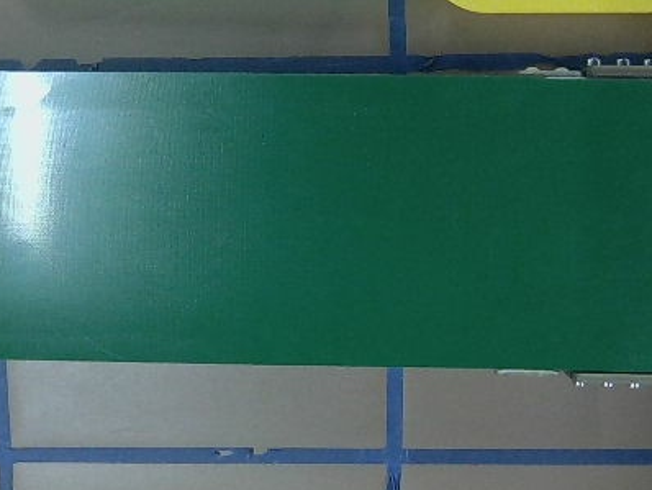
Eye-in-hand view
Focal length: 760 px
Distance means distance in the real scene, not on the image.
the spot at pixel (x=456, y=208) distance from the spot at pixel (x=575, y=459): 195 mm
the spot at pixel (x=498, y=430) depth value: 469 mm
measured distance the spot at pixel (x=433, y=181) to the spot at pixel (x=71, y=197): 186 mm
the spot at pixel (x=185, y=54) to the spot at pixel (x=498, y=430) straight line: 296 mm
the spot at pixel (x=385, y=45) or the spot at pixel (x=433, y=181) farther away: the spot at pixel (x=385, y=45)
camera range to the spot at pixel (x=456, y=208): 387 mm
